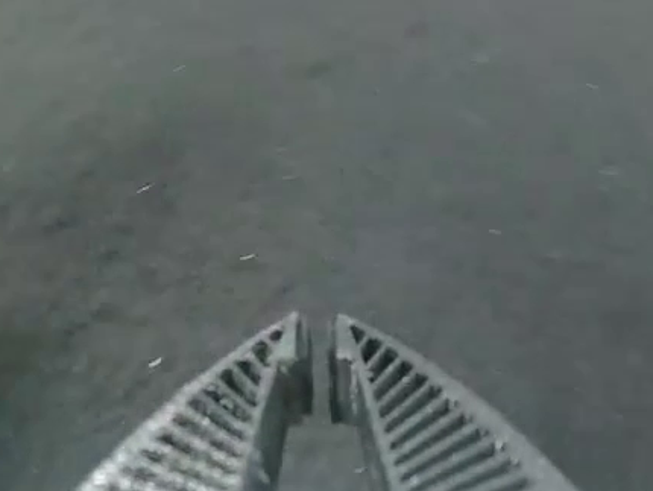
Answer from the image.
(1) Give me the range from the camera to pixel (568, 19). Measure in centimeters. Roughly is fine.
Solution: Approximately 33 cm
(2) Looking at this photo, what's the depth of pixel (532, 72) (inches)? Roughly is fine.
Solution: Approximately 12 in
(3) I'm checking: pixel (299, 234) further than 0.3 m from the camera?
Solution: No
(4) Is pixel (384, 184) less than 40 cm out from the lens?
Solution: Yes
